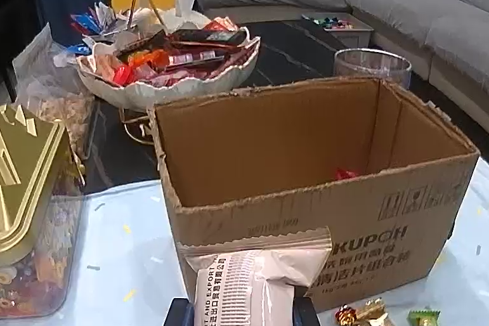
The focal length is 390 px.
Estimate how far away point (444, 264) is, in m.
0.362
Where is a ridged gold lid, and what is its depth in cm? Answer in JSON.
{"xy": [7, 158], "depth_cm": 30.7}
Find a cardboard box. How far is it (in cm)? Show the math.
Pixel: (246, 161)
Endpoints: (304, 82), (343, 302)
Span in the image = sqrt((343 - 304)**2 + (302 - 82)**2) = 223 px
Real span ~ 20.2 cm
Distance from the camera = focal length * real span / span in the image = 390 * 20.2 / 223 = 35.3 cm
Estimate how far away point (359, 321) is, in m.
0.313
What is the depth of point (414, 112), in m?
0.326
